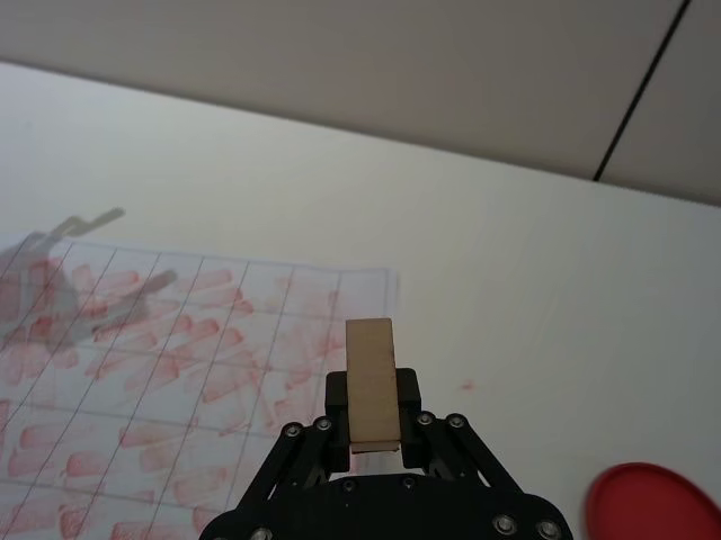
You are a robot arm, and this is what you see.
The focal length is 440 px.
10 centimetres — is the red round ink pad lid closer than that to the camera?
no
Is there a tan wooden rectangular stamp block in this image?
yes
